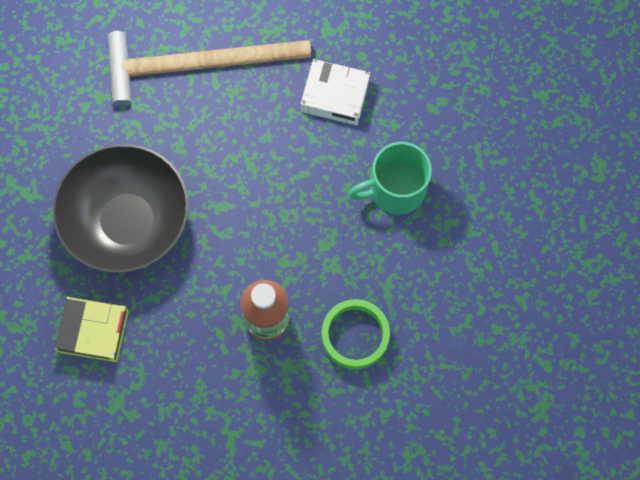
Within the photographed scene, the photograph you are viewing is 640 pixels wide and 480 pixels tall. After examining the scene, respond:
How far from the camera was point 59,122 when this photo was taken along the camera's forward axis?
164.7cm

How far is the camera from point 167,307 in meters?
1.569

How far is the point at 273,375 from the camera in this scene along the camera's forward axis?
60.73 inches

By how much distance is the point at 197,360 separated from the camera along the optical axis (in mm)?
1548

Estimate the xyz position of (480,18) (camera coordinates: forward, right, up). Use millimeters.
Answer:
(1701, 243, 336)

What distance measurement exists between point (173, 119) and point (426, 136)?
373mm

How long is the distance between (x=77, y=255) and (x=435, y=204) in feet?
1.673

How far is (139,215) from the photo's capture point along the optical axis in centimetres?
160.3

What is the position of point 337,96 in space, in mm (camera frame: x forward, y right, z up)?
(1630, 25, 209)

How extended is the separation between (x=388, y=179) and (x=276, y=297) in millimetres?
281

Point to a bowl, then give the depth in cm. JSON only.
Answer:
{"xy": [120, 208], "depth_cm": 160.6}

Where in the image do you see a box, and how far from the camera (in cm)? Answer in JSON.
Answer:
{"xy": [335, 92], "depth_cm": 163.2}

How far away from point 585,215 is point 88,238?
2.329ft

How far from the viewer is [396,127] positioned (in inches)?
64.92

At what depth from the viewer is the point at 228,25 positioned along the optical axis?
1694 millimetres

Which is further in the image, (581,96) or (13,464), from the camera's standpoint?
(581,96)

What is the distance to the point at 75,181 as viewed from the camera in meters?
1.581

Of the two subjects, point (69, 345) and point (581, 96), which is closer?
point (69, 345)
